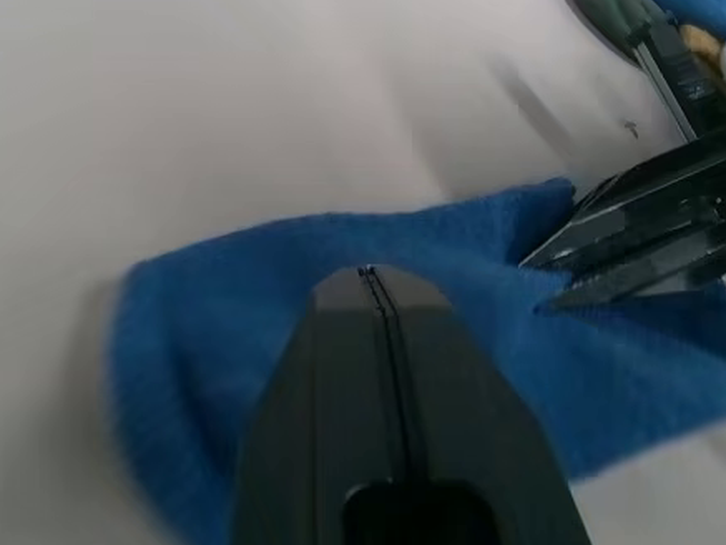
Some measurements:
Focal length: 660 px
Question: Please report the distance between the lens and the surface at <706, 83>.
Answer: ~0.272 meters.

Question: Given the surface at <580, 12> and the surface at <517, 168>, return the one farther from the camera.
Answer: The surface at <580, 12>.

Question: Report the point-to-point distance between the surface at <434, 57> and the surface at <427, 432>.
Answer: ~0.183 meters.

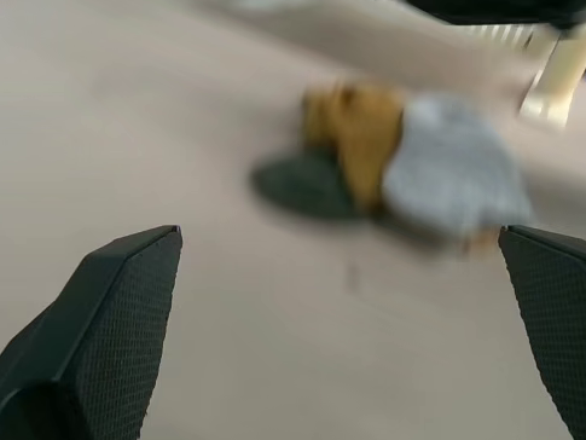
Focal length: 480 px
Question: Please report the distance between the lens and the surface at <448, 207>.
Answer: ~0.243 meters.

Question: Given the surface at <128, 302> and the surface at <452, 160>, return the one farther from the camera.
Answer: The surface at <452, 160>.

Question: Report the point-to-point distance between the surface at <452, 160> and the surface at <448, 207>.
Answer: ~0.046 meters.

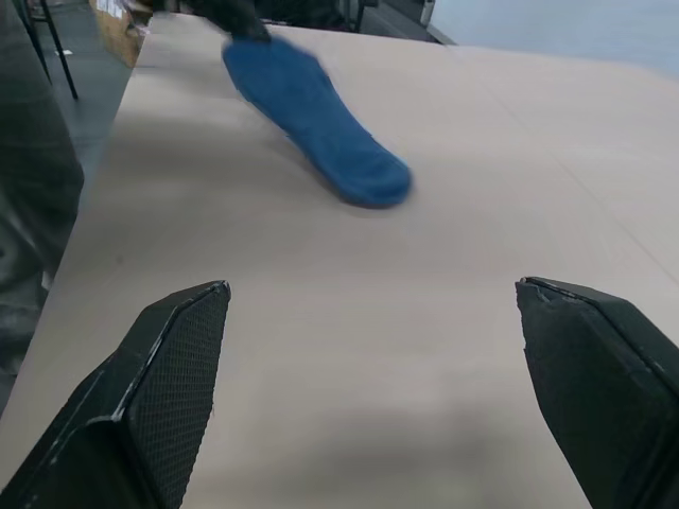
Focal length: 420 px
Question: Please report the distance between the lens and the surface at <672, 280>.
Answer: ~0.276 meters.

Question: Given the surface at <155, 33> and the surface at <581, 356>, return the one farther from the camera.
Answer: The surface at <155, 33>.

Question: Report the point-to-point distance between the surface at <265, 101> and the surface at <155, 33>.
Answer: ~0.277 meters.

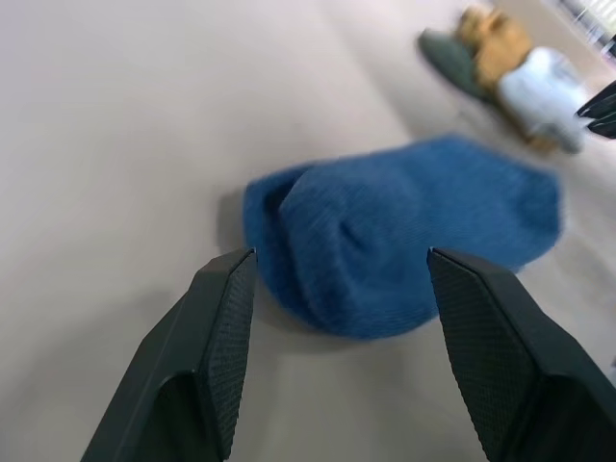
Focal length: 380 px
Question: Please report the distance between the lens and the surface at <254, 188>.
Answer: ~0.136 meters.

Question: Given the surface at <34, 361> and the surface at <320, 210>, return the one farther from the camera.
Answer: The surface at <320, 210>.

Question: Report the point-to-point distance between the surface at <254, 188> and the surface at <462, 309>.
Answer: ~0.082 meters.

